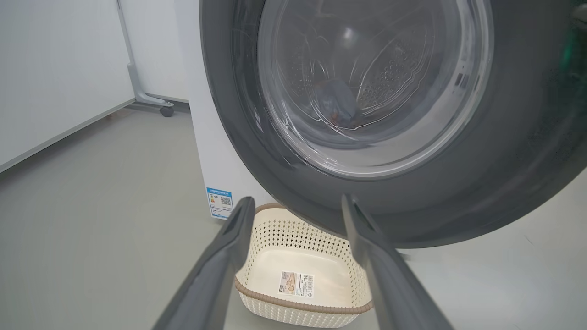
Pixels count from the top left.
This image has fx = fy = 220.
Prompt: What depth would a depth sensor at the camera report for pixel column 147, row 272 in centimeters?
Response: Estimated at 45.8 centimeters.

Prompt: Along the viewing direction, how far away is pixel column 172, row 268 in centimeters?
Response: It's 48.0 centimeters away.

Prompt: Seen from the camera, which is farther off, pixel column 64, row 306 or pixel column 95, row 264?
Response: Pixel column 95, row 264 is more distant.

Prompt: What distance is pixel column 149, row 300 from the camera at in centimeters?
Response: Approximately 42.5 centimeters.

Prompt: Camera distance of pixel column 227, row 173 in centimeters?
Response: The camera is 51.9 centimeters from pixel column 227, row 173.

